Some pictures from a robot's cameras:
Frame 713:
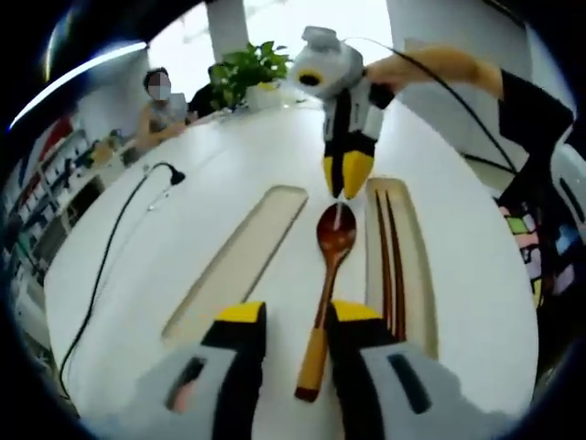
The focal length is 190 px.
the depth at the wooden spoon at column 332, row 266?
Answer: 156 mm.
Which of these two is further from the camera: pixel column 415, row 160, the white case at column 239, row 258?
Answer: Pixel column 415, row 160.
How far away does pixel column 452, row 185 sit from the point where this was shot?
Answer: 224 mm.
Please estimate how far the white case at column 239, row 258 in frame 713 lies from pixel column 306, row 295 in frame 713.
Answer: 77 mm.
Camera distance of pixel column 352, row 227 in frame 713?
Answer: 181 mm.
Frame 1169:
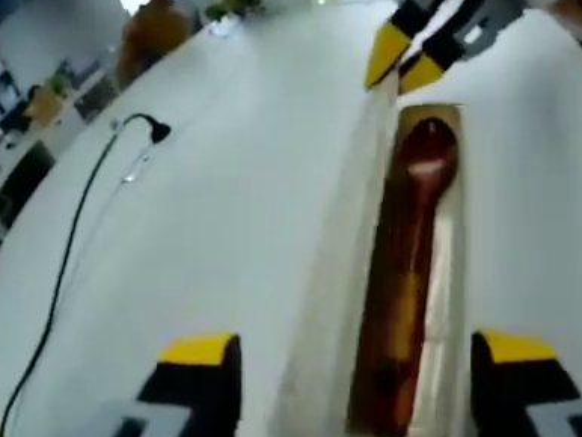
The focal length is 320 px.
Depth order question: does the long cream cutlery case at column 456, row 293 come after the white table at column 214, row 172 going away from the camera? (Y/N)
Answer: N.
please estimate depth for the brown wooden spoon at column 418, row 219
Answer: 174 mm.
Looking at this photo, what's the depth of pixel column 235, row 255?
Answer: 236 mm.
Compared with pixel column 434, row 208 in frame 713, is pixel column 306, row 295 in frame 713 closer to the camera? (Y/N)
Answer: Y.
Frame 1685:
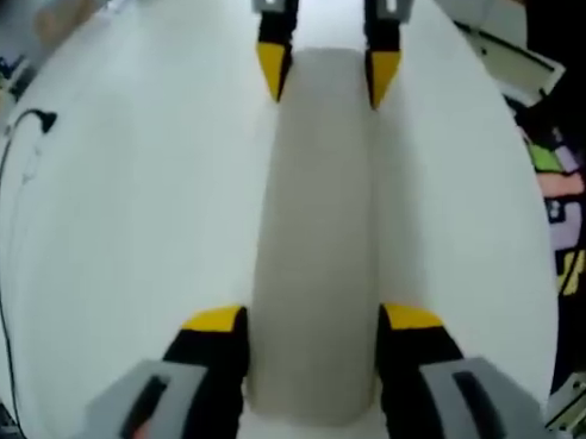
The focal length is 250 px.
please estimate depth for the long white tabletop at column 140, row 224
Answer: 150 mm.
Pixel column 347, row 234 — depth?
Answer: 104 mm.
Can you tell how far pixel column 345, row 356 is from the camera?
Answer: 85 mm.
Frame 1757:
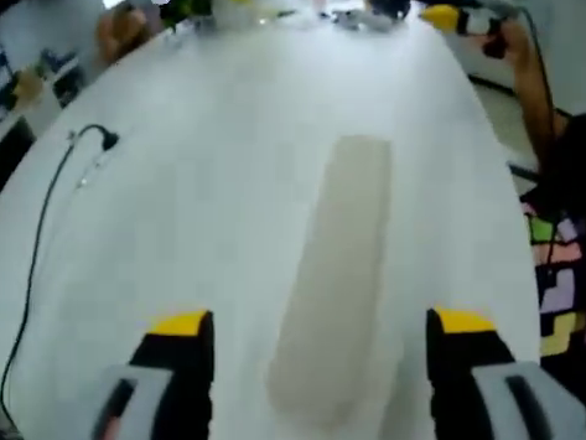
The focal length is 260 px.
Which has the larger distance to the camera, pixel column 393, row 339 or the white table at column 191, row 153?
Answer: The white table at column 191, row 153.
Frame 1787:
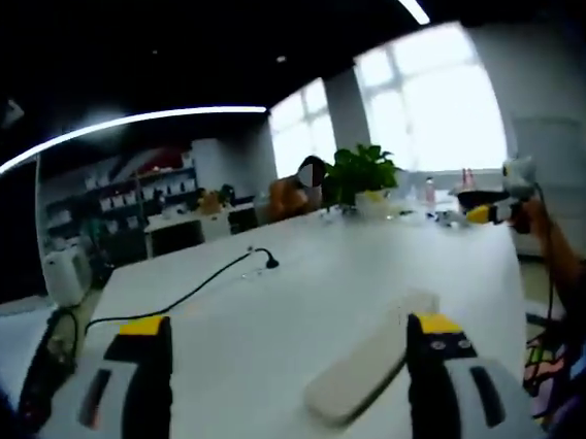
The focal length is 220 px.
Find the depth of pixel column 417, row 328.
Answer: 82 mm.
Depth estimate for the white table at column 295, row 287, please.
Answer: 449 mm.
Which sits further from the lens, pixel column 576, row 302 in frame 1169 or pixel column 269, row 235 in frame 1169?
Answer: Pixel column 269, row 235 in frame 1169.
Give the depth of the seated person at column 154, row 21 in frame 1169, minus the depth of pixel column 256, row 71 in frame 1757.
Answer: 622 mm.
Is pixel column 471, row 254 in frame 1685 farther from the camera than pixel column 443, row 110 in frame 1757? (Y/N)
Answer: N.
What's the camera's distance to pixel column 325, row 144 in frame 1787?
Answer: 3268 mm.
